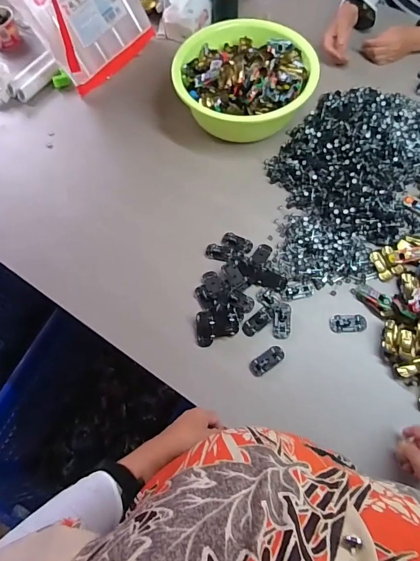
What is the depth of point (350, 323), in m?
0.714
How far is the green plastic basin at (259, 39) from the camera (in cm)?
87.3
